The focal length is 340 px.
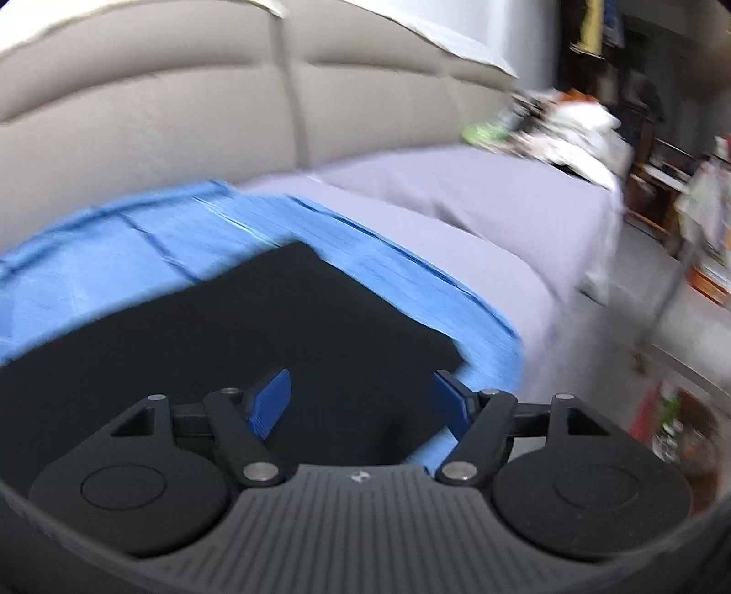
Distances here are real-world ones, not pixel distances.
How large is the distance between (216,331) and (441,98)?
1012mm

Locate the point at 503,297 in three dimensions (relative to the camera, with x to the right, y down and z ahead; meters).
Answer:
(0.138, 0.002, 0.319)

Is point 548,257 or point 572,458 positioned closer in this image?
point 572,458

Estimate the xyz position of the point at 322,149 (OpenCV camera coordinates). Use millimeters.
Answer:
(-91, -320, 700)

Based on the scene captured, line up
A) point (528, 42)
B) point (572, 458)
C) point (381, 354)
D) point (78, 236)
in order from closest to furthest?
point (572, 458), point (381, 354), point (78, 236), point (528, 42)

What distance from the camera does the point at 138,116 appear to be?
0.406 meters

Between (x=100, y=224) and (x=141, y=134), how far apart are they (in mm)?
160

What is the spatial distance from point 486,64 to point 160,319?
1.427m

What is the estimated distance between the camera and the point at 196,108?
0.471 metres

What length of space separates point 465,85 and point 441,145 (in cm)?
33.1

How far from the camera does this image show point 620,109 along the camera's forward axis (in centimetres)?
197.4

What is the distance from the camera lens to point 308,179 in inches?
22.35

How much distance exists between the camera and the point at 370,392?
20.6 cm

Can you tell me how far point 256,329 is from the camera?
228 mm

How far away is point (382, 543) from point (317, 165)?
74.2cm

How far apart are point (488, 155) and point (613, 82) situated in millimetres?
2753

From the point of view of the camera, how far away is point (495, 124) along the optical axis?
112.7cm

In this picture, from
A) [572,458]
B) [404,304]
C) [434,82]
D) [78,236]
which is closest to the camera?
[572,458]

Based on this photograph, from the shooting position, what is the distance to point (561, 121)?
3.099 ft

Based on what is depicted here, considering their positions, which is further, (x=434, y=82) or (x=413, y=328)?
(x=434, y=82)

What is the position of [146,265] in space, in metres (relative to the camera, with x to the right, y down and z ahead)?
(-0.210, -0.030, 0.282)

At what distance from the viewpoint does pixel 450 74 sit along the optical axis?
95.4cm

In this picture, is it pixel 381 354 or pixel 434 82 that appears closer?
pixel 381 354
